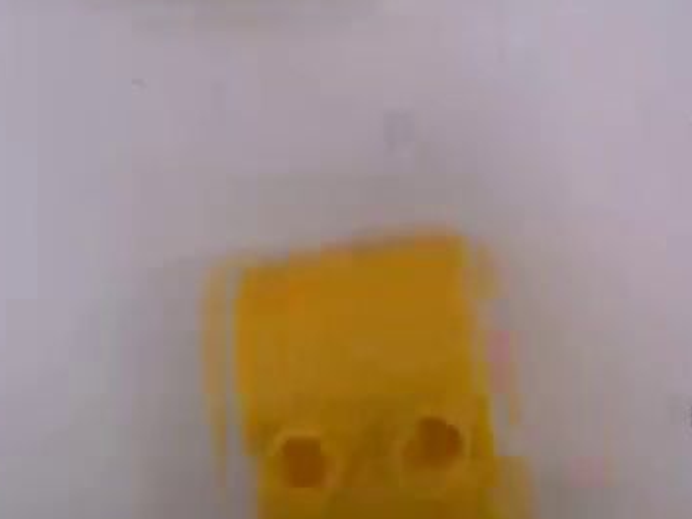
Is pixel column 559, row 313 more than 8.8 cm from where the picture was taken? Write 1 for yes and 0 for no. 1
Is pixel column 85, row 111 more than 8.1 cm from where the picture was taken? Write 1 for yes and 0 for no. 1
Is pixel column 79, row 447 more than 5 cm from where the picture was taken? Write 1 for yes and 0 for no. 1
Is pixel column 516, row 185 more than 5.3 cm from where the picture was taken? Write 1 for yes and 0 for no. 1
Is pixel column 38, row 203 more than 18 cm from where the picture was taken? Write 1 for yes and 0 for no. 0
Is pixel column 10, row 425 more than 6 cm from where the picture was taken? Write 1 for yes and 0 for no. 1
